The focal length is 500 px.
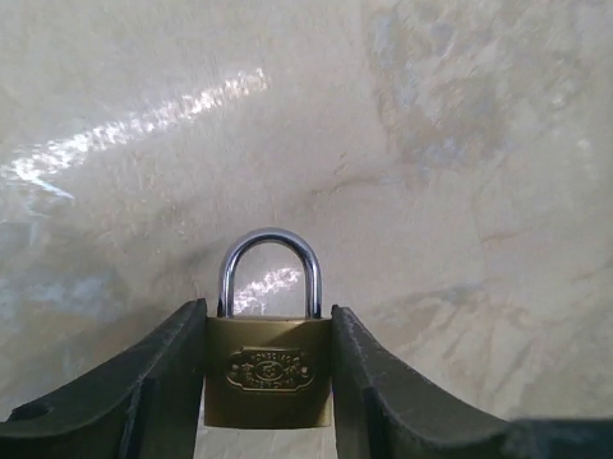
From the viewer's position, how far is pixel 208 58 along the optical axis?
0.601ft

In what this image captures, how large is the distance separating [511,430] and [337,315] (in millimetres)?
105

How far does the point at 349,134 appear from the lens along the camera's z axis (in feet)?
0.691

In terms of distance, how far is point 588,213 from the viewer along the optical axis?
0.281 m

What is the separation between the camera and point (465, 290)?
243 mm

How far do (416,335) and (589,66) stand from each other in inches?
7.14

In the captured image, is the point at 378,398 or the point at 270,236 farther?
the point at 270,236

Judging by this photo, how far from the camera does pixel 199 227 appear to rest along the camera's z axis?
184 mm

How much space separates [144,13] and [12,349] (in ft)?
0.400

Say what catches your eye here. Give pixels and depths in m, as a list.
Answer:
- brass padlock [267, 370]: 0.128 m

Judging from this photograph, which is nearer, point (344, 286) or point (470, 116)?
point (344, 286)

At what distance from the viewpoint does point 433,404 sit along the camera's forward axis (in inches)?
3.01

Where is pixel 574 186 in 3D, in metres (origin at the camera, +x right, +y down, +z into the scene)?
(0.147, -0.023, 0.275)

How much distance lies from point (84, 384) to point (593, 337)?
0.289 meters

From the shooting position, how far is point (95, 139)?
16.7 centimetres

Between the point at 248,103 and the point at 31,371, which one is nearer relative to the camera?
the point at 31,371

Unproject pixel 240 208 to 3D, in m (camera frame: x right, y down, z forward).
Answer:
(-0.025, -0.008, 0.190)

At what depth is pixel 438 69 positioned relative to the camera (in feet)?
0.757
